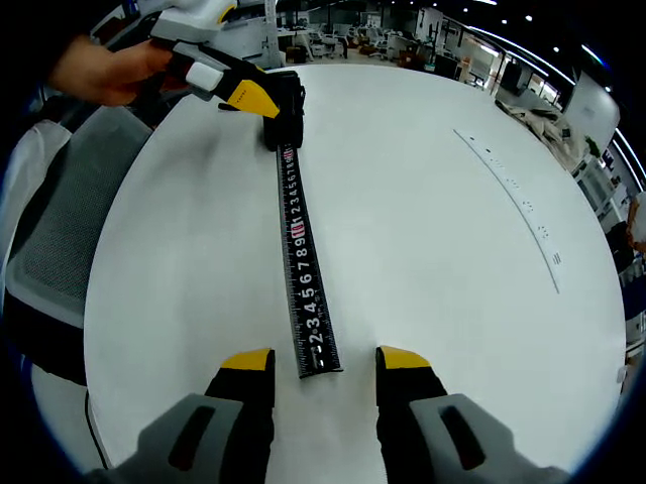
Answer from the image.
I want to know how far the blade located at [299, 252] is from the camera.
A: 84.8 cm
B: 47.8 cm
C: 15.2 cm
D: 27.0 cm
C
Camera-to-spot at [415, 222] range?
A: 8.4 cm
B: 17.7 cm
B
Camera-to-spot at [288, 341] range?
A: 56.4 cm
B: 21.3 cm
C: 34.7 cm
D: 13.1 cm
D
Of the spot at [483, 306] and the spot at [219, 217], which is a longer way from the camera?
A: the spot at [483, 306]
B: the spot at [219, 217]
B
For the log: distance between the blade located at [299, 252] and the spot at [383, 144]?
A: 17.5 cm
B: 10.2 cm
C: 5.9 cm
A
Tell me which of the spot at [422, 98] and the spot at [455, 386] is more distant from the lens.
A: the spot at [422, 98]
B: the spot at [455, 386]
A
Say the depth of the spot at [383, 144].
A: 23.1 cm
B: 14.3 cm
A
